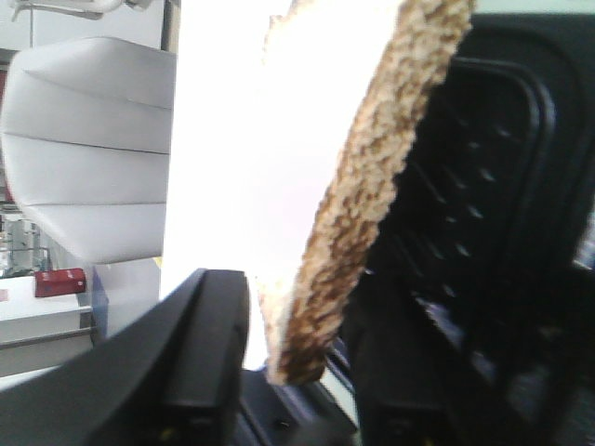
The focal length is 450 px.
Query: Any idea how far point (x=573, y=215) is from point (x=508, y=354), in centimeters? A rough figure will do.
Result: 4 centimeters
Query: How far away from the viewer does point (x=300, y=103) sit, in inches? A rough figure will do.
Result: 4 inches
